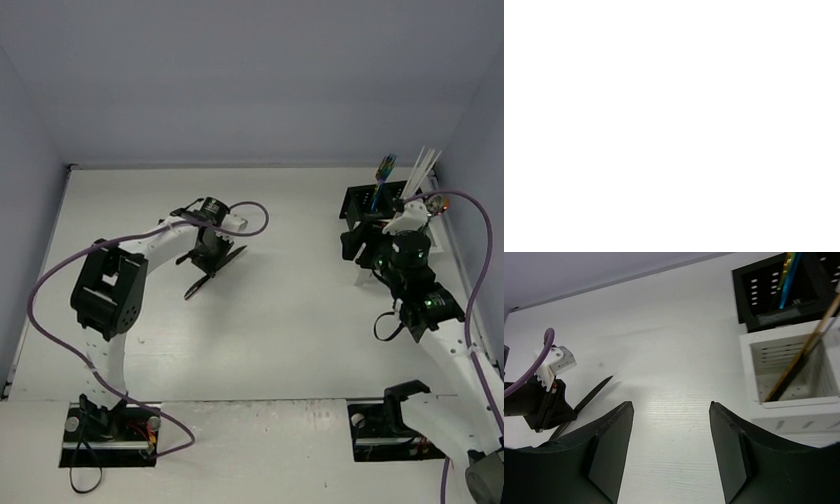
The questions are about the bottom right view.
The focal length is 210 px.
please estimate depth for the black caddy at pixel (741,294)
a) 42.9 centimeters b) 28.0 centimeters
b
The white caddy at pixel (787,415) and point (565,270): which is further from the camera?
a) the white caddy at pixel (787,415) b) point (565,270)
b
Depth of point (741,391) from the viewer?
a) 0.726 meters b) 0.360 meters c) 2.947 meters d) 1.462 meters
b
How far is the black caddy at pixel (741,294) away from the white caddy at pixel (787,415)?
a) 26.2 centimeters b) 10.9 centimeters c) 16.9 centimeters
c
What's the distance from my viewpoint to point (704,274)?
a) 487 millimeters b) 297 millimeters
a
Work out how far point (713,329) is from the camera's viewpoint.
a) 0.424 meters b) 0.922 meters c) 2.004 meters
a
